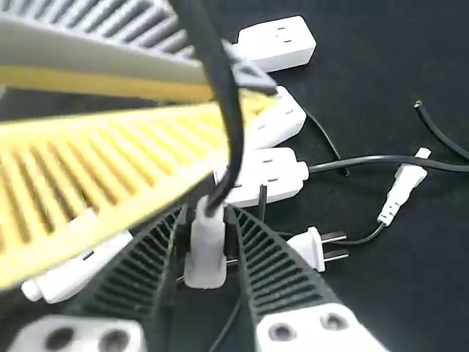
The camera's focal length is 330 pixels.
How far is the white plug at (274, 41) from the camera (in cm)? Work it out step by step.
Real size: about 3.3 cm
Opposite edges: (271, 21), (280, 69)
Size in pixels = sqrt((280 - 271)^2 + (69 - 21)^2) = 49 px
Depth = focal length * real size / size in pixels = 330 * 3.3 / 49 = 22.2 cm
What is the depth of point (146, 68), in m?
0.074
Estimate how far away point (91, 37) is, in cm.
6.5
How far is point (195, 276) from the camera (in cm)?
12.3
